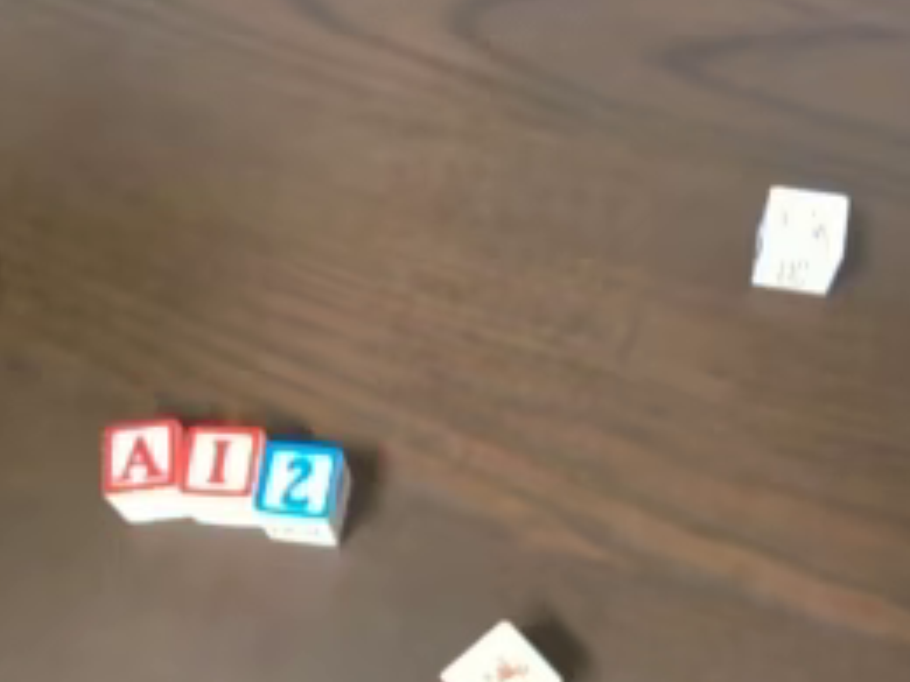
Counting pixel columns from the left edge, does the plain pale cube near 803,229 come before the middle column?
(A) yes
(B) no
(B)
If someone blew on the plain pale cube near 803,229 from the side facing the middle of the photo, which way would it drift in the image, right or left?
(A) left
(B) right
(B)
